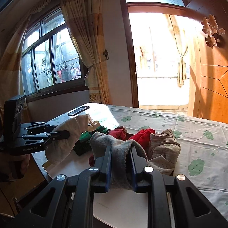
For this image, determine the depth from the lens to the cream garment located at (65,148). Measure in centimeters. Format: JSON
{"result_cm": 22}
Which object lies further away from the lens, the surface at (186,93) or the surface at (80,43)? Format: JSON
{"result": "surface at (186,93)"}
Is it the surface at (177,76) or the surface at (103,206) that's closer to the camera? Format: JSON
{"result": "surface at (103,206)"}
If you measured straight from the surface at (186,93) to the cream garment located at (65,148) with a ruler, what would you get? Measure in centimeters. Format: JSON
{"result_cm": 302}
